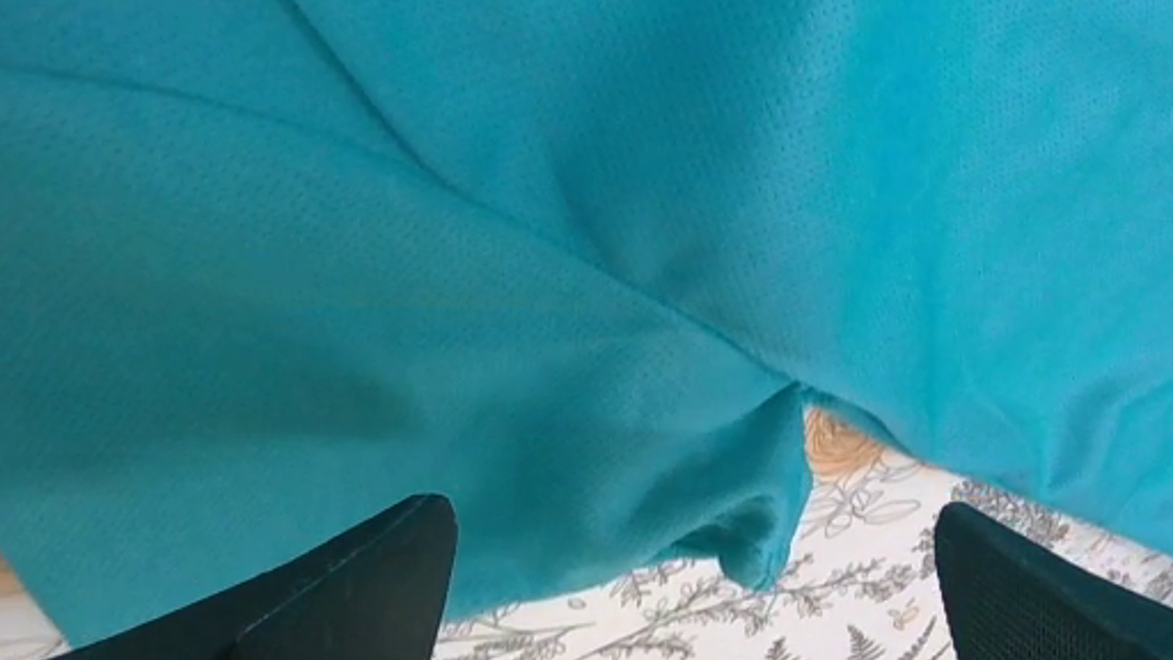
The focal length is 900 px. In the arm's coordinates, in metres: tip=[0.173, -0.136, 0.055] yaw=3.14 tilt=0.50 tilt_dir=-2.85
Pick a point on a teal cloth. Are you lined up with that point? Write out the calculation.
Teal cloth: pixel (496, 179)
Where the gripper would land: (618, 413)
Gap right in the image: about -0.013 m
Gap up in the image: about 0.047 m
Image right, in the arm's axes = (cos(yaw), sin(yaw)) = (cos(3.14), sin(3.14)) = (-1.000, 0.002)
Image up, in the arm's axes = (-sin(yaw), cos(yaw)) = (-0.002, -1.000)
Move = gap right * image right + gap up * image up = -0.013 * (-1.000, 0.002) + 0.047 * (-0.002, -1.000) = (0.013, -0.047) m
New position = tip + move = (0.173, -0.136) + (0.013, -0.047) = (0.186, -0.183) m
Distance to move = sqrt(0.013^2 + (-0.047)^2) = 0.049 m
Lined up (within 0.02 m)? 0.049 >= 0.02, so no
